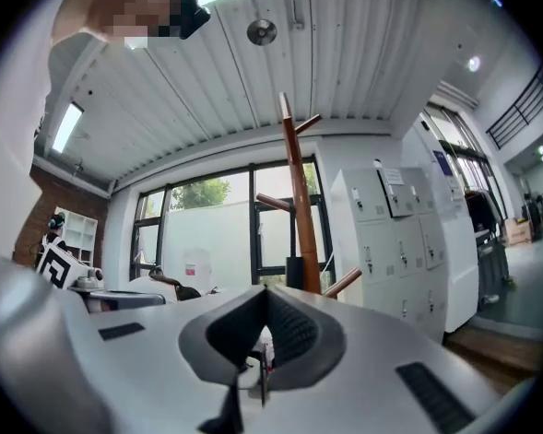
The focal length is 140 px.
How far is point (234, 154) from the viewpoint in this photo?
180.8cm

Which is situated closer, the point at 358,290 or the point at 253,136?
the point at 358,290

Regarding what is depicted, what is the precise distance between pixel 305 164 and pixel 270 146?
22.92 inches

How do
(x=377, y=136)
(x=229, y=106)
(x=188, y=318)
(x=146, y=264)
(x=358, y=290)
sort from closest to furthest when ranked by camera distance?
(x=188, y=318) < (x=358, y=290) < (x=229, y=106) < (x=377, y=136) < (x=146, y=264)

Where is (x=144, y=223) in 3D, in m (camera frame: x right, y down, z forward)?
(-2.522, 0.133, 2.183)

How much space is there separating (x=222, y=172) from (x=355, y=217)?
77.70 inches

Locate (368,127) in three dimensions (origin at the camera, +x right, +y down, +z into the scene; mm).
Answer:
(1357, -1247, 1519)

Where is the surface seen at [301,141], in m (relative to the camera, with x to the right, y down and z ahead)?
(0.394, -1.004, 1.694)

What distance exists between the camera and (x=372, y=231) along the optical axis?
86.9cm

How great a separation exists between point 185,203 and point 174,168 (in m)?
0.625

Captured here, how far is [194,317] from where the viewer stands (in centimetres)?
6.5

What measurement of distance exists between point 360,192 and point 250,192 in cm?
135.1

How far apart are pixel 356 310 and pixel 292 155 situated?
27.4 centimetres

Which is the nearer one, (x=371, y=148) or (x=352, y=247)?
(x=352, y=247)

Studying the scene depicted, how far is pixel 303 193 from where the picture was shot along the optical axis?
266 mm

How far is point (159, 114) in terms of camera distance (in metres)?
1.237

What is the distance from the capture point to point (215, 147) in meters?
1.770

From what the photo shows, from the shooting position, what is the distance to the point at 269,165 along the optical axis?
6.628ft

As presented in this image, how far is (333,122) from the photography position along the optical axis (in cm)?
159.8

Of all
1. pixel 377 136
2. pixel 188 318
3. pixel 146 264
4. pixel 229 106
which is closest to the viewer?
pixel 188 318

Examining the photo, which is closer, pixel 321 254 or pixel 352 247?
pixel 352 247

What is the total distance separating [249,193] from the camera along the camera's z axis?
1882 millimetres

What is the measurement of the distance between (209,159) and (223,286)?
1788 mm
